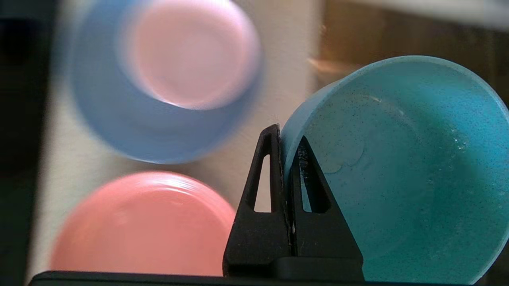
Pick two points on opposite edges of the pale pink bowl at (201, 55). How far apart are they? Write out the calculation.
Physical size ≈ 15.4 cm
Edge pixels: (123, 55), (259, 55)
Size in pixels = 259 − 123 = 136 px
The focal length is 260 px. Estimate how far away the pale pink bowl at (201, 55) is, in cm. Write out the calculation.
Depth = focal length × physical size ÷ size in pixels = 260 × 15.4 ÷ 136 = 29.4 cm
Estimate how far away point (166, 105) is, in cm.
28.7
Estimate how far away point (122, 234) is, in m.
0.273
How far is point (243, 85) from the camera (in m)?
0.294
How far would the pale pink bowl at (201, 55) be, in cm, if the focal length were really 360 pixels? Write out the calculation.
Depth = focal length × physical size ÷ size in pixels = 360 × 15.4 ÷ 136 = 40.8 cm
